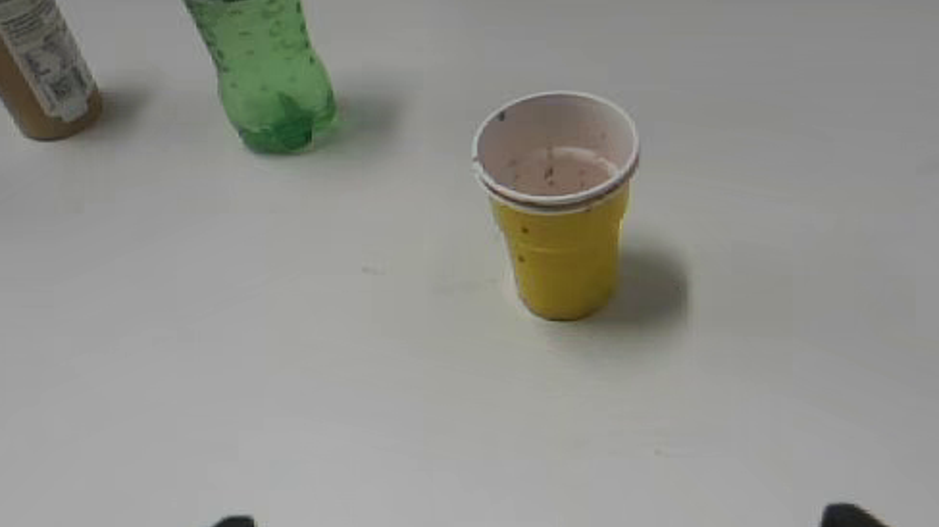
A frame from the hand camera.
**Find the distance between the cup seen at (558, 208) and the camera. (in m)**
0.374 meters.

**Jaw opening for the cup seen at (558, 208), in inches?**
2.3 inches.

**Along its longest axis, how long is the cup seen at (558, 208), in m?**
0.096 meters.

